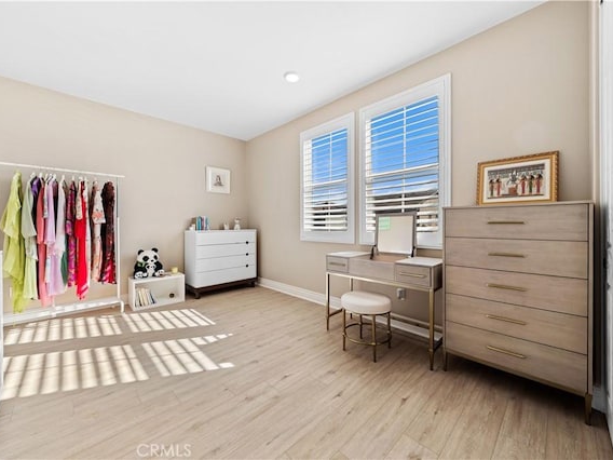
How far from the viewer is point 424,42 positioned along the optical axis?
2331 mm

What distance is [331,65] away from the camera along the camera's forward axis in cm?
269

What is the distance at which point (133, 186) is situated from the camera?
3805 mm

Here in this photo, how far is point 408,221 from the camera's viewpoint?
2601mm

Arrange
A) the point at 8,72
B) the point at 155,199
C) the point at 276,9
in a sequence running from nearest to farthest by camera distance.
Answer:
the point at 276,9 → the point at 8,72 → the point at 155,199

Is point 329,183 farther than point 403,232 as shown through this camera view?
Yes

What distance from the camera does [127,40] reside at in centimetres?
236

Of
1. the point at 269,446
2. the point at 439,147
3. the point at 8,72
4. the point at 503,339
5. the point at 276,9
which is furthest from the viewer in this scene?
the point at 8,72

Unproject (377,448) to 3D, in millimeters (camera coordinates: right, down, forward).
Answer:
(348, 1067, 1296)

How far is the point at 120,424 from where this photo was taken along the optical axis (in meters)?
1.50

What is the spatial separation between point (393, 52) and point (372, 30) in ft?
1.23

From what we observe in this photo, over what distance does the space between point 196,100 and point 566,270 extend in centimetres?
397

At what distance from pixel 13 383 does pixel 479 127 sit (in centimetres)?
394

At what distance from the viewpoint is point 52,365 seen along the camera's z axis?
83.5 inches

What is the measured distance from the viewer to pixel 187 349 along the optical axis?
2.39m

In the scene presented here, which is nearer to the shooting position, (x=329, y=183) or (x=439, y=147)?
(x=439, y=147)

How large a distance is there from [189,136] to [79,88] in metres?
1.38

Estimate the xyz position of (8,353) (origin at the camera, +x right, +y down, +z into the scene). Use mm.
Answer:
(-2485, 1034, 2326)

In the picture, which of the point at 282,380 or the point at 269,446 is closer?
the point at 269,446

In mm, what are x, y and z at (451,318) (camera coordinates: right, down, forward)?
(1068, 645, 1925)

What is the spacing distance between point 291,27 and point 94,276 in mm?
3363

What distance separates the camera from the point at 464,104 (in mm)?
2290

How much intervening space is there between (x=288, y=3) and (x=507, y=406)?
304cm
